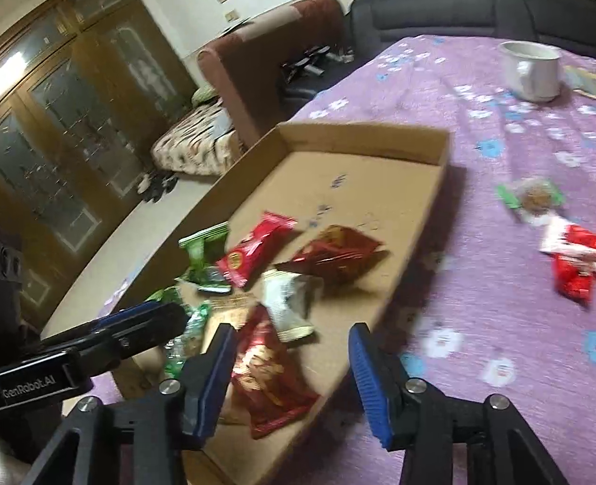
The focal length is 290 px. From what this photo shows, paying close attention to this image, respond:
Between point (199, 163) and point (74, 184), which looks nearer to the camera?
point (199, 163)

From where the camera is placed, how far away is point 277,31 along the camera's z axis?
115.0 centimetres

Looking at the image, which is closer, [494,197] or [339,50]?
[494,197]

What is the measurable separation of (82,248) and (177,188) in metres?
1.24

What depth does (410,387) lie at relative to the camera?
74 mm

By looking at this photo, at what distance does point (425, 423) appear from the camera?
5.9cm

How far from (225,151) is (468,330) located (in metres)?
1.66

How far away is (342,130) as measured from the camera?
10.82 inches

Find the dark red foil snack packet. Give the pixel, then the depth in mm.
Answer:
(269, 378), 138 mm

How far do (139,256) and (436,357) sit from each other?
89.29 inches

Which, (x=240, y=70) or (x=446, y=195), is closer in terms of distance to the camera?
(x=446, y=195)

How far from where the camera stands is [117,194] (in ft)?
8.44

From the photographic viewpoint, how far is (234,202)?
1.004 ft

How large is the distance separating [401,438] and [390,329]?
10.6 cm

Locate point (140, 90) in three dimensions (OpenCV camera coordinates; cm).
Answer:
(-165.7, -163.8, 244.3)

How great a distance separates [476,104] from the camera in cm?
26.7

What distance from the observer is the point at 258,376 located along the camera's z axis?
13.8 centimetres

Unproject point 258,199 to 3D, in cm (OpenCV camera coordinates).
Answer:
(-4.1, -4.6, 30.3)
